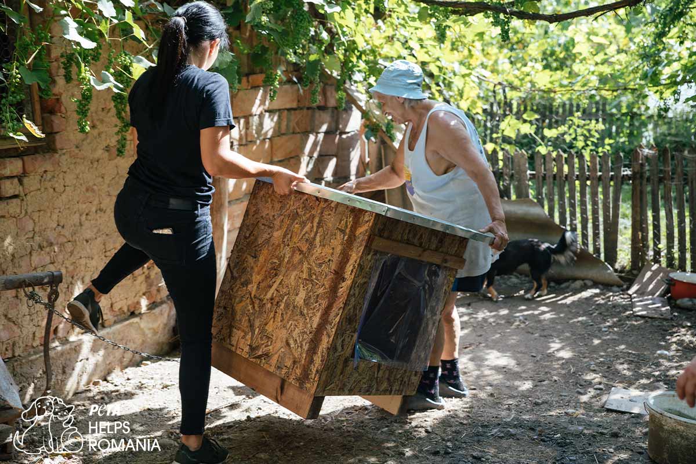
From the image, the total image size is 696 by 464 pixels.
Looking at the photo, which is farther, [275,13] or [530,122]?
[530,122]

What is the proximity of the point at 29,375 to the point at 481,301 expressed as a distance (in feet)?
13.1

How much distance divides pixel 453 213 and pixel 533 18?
4.49ft

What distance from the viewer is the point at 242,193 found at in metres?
4.98

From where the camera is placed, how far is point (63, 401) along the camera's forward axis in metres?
3.76

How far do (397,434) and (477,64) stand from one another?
4647 mm

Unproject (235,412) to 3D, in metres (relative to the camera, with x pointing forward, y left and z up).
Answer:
(3.72, 0.62, -0.99)

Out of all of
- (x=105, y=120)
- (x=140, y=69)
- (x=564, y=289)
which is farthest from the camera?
(x=564, y=289)

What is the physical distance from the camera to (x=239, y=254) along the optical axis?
3.15 meters

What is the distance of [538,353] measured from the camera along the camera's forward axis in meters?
4.85

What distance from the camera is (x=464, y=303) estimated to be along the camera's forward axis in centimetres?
622

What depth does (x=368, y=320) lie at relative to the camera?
2848 mm

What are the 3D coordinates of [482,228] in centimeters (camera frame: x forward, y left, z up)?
(351, -70, 2)

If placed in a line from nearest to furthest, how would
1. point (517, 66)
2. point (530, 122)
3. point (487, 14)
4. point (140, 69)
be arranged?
point (140, 69)
point (487, 14)
point (517, 66)
point (530, 122)

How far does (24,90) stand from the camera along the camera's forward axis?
3463 mm

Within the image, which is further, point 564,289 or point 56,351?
point 564,289

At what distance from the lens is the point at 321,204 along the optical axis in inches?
112

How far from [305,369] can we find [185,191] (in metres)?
0.86

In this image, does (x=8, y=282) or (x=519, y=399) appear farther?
(x=519, y=399)

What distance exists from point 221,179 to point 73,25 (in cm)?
174

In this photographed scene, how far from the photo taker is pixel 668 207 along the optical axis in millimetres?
6309

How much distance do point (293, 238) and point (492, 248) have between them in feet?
3.14

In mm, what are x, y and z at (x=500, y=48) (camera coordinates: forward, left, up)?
(9227, -2086, 2506)
